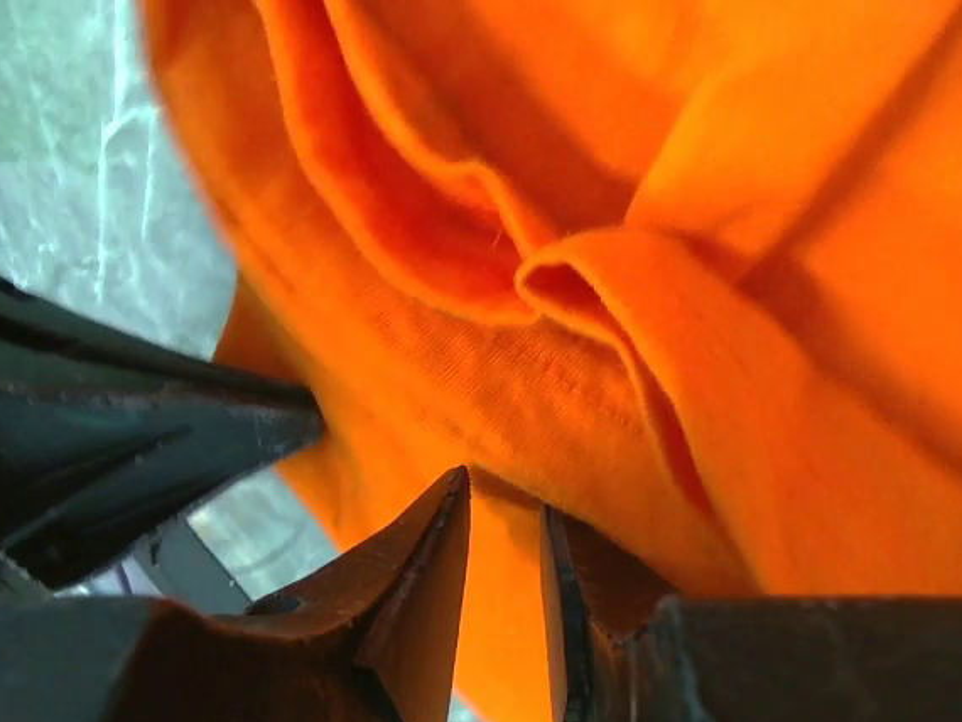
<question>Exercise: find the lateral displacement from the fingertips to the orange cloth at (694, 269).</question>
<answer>It comes to 29 millimeters to the right.</answer>
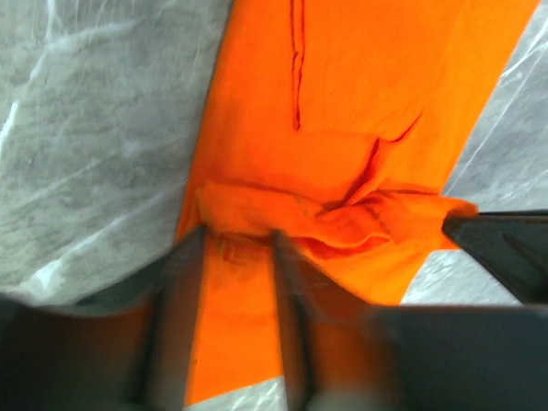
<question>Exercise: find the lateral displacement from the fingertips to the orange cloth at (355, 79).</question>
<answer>It comes to 54 millimeters to the right.</answer>
